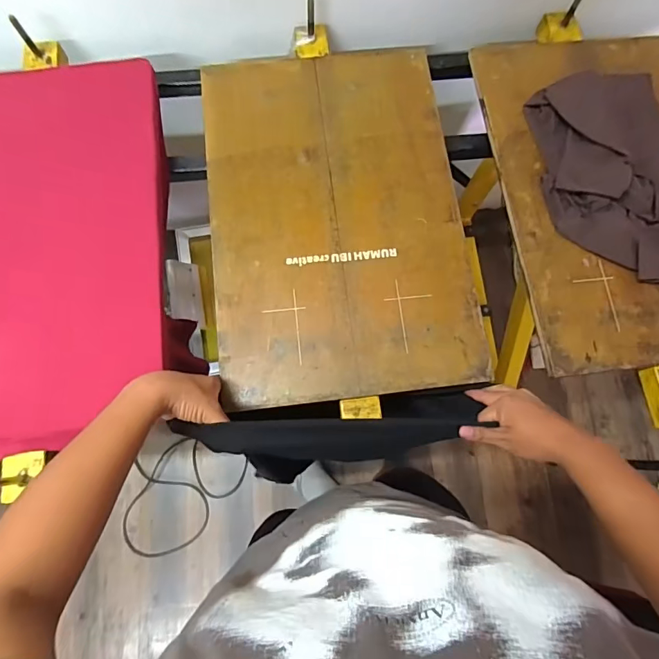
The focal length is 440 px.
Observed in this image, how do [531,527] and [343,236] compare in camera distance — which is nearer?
[343,236]

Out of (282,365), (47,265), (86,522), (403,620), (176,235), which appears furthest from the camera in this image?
(176,235)

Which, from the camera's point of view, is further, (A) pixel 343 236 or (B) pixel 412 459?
(B) pixel 412 459

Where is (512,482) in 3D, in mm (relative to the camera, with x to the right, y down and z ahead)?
(584, 487, 1412)

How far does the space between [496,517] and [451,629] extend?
1342mm

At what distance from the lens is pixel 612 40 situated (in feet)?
2.73

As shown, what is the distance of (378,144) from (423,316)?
305mm

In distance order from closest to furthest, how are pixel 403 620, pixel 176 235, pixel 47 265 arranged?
pixel 403 620 < pixel 47 265 < pixel 176 235

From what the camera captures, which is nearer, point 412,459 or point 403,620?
point 403,620

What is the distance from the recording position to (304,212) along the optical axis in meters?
0.72

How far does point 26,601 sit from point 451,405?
0.59 meters

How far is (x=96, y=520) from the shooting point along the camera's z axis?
0.41 metres

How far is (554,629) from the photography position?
0.25 metres

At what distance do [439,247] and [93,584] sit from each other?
1413mm

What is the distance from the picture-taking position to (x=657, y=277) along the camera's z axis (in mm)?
682

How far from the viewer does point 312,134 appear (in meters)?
0.76

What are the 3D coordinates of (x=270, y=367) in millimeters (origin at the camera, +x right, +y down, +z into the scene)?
(-88, 56, 656)

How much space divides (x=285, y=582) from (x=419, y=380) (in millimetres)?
364

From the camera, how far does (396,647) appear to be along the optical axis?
249mm

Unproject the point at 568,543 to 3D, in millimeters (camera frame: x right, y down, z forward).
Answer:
(720, 645, 1333)

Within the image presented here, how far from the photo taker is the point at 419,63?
0.80 meters

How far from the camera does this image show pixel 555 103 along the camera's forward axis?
2.424 feet

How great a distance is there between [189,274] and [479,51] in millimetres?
923
